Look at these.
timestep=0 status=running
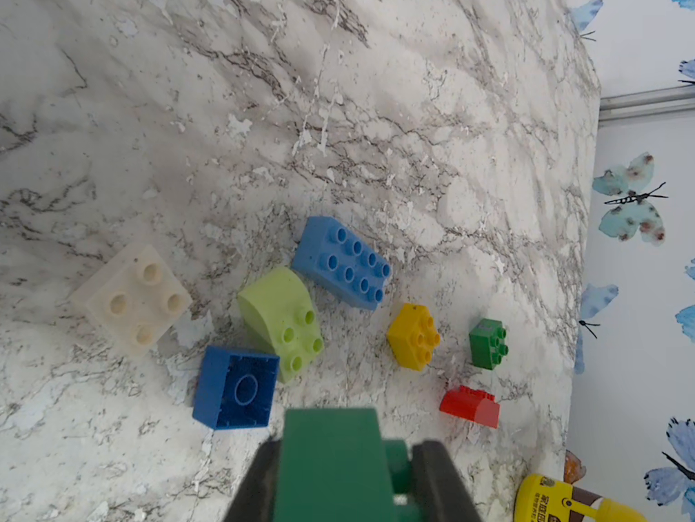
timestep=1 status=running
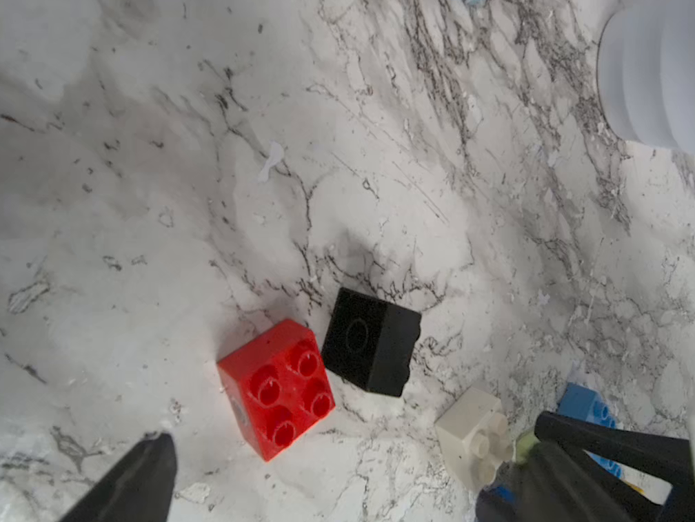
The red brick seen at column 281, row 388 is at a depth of 16.0 cm.
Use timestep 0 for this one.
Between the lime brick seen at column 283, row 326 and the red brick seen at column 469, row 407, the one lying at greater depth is the red brick.
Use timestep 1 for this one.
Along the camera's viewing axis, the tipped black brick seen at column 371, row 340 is 18.2 cm out.
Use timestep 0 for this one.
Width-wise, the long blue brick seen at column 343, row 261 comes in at 3.6 cm.
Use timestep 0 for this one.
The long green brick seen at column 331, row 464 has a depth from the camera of 7.8 cm.
